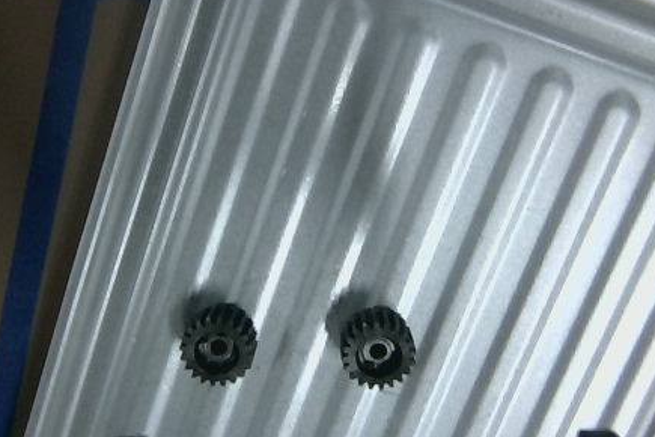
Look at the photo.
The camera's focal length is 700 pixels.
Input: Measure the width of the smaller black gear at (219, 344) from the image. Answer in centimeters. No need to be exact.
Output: 2 centimeters
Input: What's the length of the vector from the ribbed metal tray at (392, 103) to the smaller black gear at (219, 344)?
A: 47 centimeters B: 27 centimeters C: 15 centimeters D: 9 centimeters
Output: D
